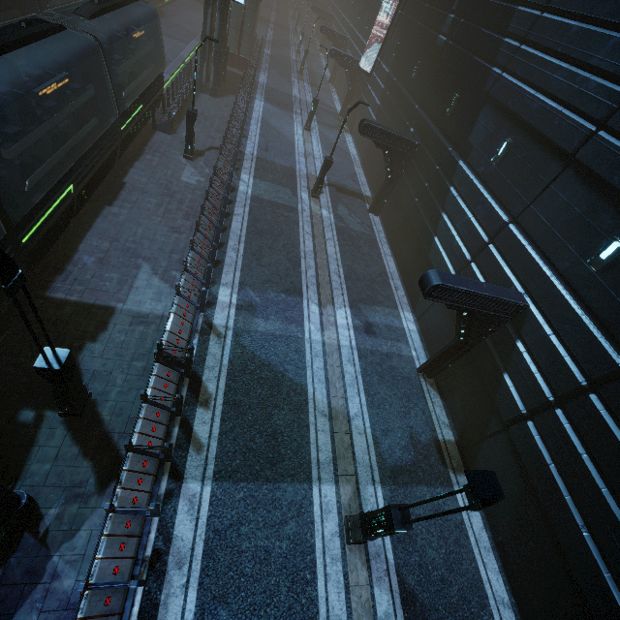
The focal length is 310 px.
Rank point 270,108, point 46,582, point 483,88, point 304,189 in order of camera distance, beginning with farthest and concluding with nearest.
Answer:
point 270,108, point 304,189, point 483,88, point 46,582

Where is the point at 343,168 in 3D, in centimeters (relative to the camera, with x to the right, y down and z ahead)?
(261, -1108, 2420)

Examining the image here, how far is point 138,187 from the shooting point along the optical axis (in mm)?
14438

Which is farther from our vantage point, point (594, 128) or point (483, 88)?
point (483, 88)

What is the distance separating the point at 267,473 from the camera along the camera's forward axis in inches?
342

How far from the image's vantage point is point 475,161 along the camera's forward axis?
1345cm

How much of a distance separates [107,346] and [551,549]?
13.6 metres

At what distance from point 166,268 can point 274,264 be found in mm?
4588

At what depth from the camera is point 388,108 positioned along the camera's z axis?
73.7 feet

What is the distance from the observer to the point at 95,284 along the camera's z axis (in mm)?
10547

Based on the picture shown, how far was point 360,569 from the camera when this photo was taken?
800 centimetres

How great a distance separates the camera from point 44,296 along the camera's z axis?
31.7 feet

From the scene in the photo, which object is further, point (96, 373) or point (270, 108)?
point (270, 108)

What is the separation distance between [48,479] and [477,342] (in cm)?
1291

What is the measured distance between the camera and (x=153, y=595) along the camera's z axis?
255 inches

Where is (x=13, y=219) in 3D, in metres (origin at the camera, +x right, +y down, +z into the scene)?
(-7.90, -2.41, 8.25)

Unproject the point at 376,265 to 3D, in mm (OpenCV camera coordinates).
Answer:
(3669, -2437, 17141)

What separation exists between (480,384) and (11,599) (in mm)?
13182

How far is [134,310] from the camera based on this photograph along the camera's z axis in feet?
34.2

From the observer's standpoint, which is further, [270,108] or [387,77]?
[270,108]

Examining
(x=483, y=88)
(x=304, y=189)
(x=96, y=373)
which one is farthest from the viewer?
(x=304, y=189)

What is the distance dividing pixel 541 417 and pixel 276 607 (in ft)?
27.5

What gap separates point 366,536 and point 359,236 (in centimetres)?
1483
